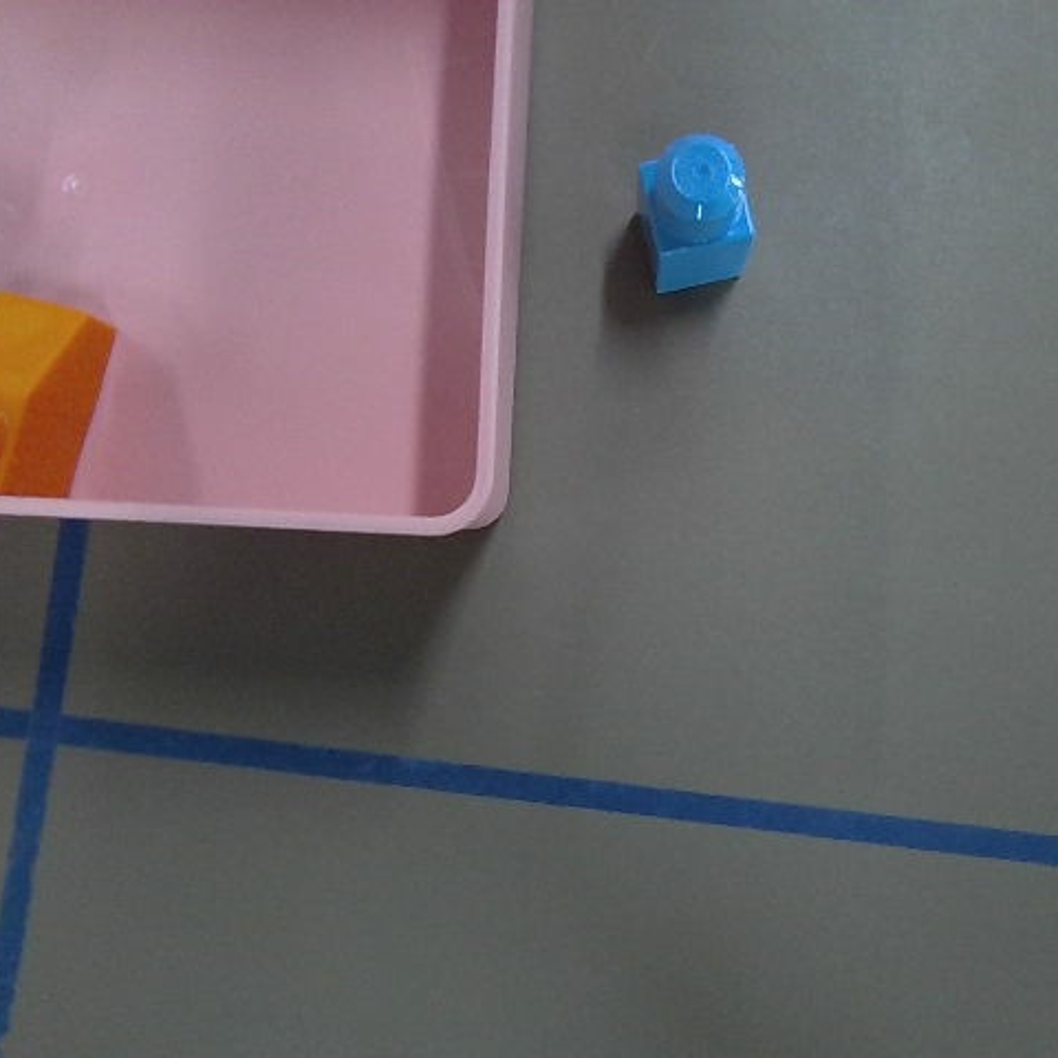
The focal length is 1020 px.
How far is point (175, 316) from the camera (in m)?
0.348
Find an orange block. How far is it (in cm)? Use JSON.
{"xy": [18, 380], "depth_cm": 31.2}
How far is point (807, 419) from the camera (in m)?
0.350
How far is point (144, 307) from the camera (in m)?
0.348
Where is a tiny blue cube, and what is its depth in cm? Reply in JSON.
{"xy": [695, 214], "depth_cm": 30.3}
